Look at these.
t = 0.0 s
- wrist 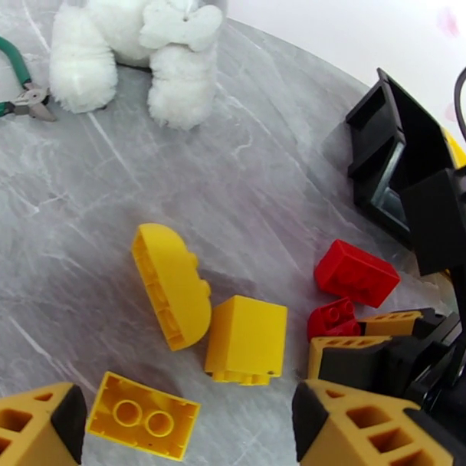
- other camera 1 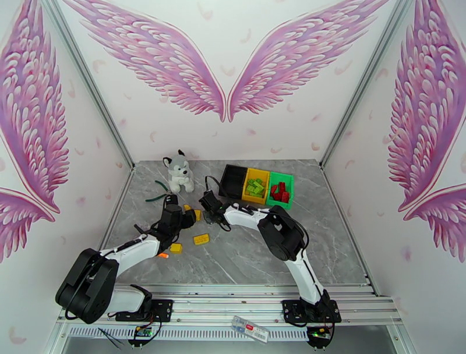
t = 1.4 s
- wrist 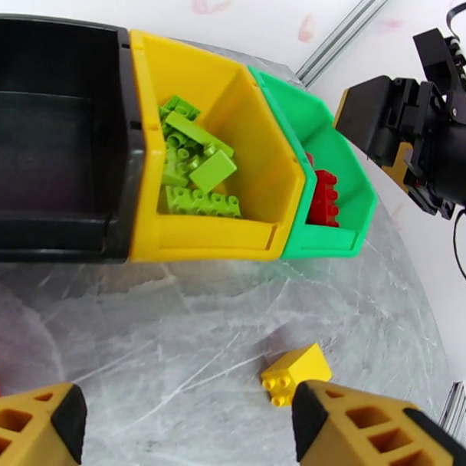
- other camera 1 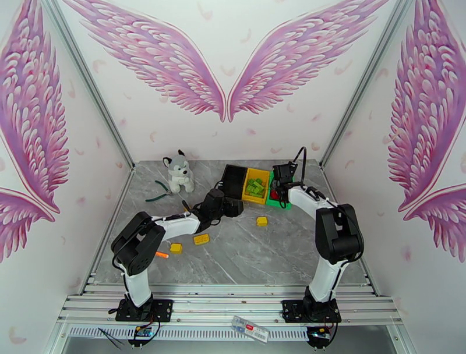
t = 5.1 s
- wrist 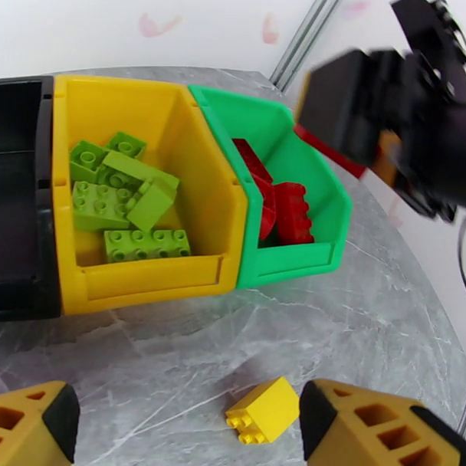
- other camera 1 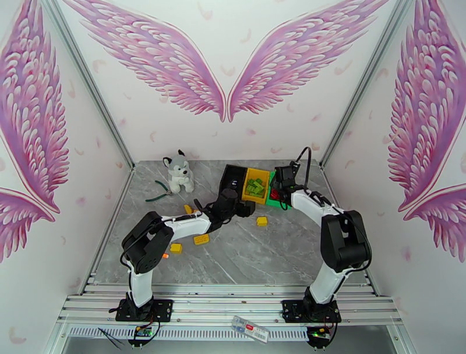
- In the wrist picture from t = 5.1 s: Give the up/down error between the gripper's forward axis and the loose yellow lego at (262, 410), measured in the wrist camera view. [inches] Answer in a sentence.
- For the arm to point straight at the loose yellow lego at (262, 410), its up/down shift in the gripper's own frame is 3.8 inches down.
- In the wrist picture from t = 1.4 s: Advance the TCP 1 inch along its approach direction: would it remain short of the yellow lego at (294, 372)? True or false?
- true
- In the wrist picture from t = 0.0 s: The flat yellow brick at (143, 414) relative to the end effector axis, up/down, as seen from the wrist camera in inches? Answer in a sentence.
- Relative to where the jaws point in the wrist view, the flat yellow brick at (143, 414) is 2.0 inches down.
